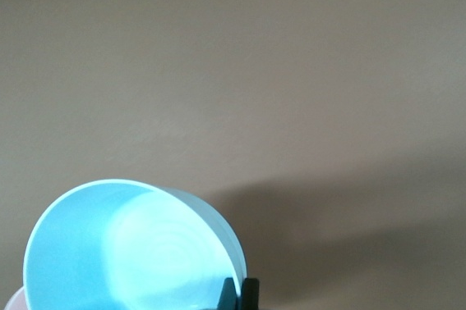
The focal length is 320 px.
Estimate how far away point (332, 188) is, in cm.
29.5
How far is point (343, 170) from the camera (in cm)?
29.3
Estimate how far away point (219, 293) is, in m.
0.192
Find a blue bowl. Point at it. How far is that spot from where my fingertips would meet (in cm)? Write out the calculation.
Where the fingertips would meet: pixel (243, 297), depth ≈ 16.4 cm
Blue bowl: pixel (124, 253), depth ≈ 19.5 cm
Ahead = object depth − fingertip depth = 19.5 − 16.4 = 3.1 cm
Right of the fingertips ≈ -7.5 cm
Down from the fingertips ≈ -1.5 cm
Total distance = √(ahead² + right² + down²) = √(3.1² + (-7.5)² + (-1.5)²) = 8.3 cm
